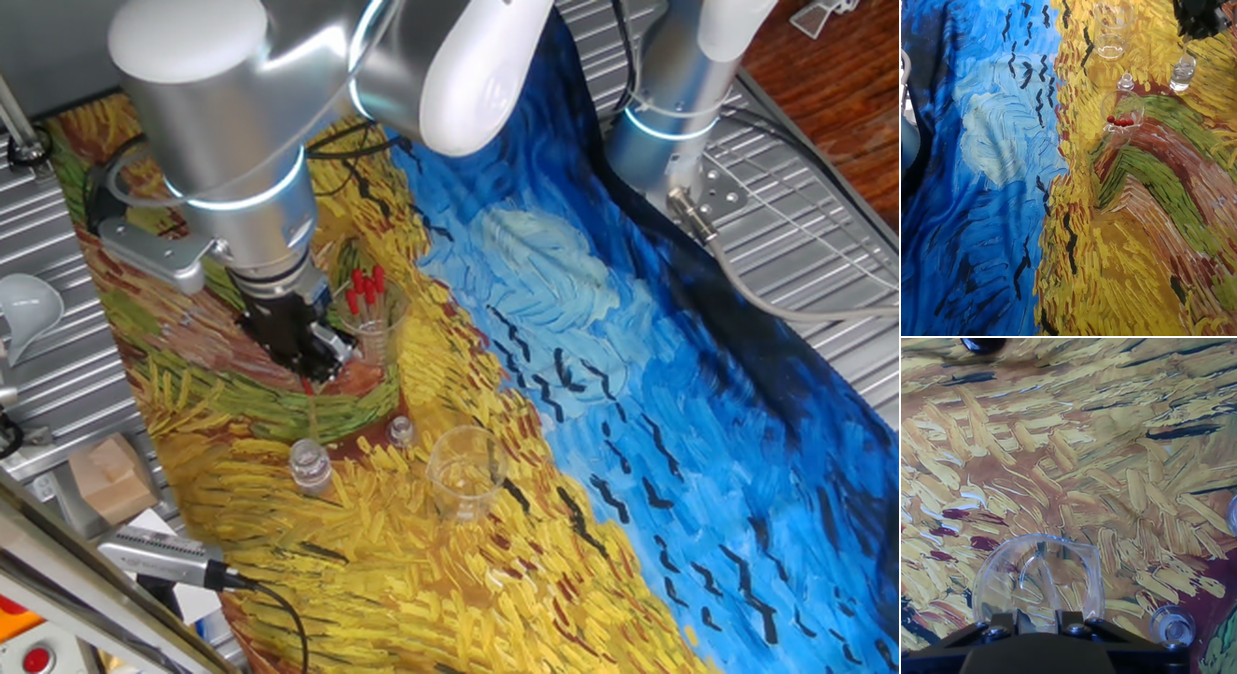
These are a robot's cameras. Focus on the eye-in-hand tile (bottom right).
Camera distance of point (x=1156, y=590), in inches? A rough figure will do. 15 in
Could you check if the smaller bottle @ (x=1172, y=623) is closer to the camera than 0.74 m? Yes
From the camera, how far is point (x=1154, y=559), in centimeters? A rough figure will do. 37 cm
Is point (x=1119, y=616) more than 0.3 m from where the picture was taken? Yes
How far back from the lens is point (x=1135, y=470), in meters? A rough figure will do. 0.38 m
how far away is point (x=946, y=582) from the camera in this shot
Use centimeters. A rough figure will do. 38 cm
